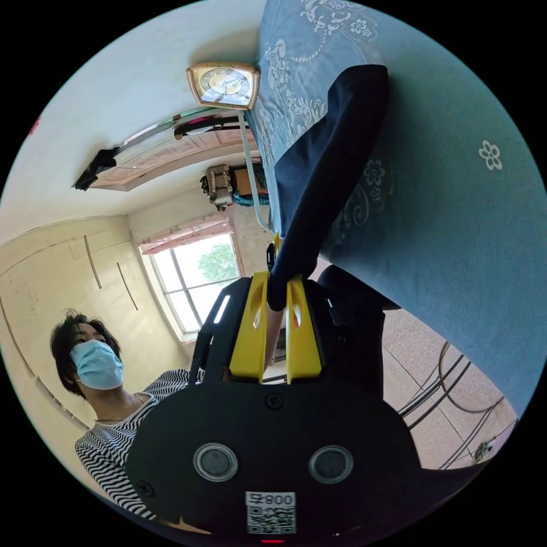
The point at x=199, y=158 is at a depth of 8.6 feet.
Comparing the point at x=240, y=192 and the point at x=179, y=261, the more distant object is the point at x=179, y=261.
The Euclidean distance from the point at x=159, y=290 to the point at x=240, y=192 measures 16.2 feet.
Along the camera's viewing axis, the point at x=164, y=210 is 14.1 feet out.
